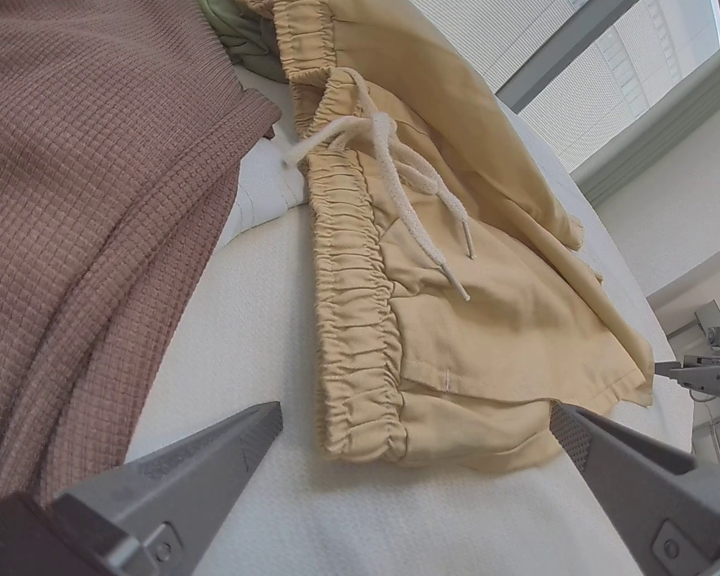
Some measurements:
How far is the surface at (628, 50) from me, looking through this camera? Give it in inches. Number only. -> 30.0
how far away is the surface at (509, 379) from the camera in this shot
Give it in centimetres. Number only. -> 12.3
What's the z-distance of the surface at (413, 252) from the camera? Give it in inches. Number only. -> 5.0
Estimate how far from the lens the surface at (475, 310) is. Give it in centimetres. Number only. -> 13.5
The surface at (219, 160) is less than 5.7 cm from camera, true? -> no
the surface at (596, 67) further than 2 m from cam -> no
